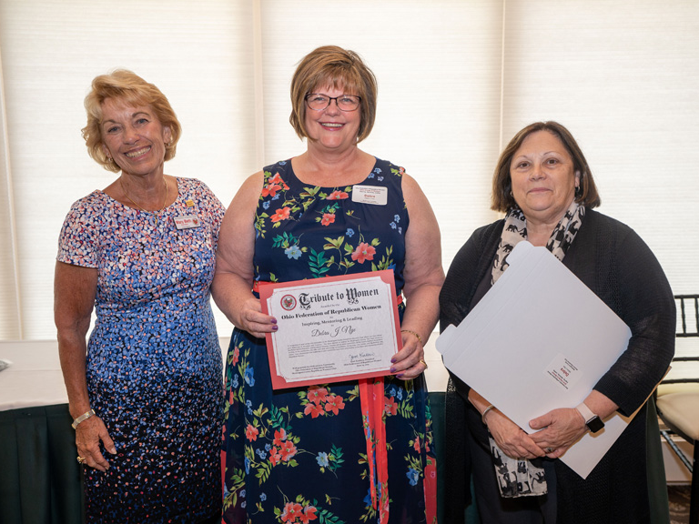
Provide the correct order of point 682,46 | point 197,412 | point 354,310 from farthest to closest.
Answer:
point 682,46
point 197,412
point 354,310

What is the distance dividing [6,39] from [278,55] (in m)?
1.86

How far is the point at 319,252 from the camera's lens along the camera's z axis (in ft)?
4.94

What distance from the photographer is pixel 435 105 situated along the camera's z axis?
3667 millimetres

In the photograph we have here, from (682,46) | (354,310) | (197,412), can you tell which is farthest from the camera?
(682,46)

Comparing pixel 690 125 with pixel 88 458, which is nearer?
pixel 88 458

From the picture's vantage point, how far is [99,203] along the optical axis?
1559 mm

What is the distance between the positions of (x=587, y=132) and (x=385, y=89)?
1458 millimetres

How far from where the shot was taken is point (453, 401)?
1668mm

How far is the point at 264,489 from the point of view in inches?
62.1

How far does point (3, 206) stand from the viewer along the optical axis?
12.1ft

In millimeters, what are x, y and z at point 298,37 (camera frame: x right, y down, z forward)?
(-356, -1553, 3562)

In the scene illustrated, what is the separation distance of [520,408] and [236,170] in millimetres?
2891

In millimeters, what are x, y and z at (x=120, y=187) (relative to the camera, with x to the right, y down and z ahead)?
(-725, -235, 1634)

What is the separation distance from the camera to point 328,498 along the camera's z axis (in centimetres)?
156

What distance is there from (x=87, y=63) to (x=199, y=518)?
3214 mm

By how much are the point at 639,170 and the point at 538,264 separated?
282cm

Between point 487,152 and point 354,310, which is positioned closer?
point 354,310

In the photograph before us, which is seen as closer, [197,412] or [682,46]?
[197,412]

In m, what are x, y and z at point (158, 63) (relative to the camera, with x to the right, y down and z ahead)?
(-1.33, -1.39, 3.59)

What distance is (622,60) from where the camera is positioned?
11.6ft

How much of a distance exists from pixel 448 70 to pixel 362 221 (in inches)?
99.1

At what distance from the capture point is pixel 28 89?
141 inches
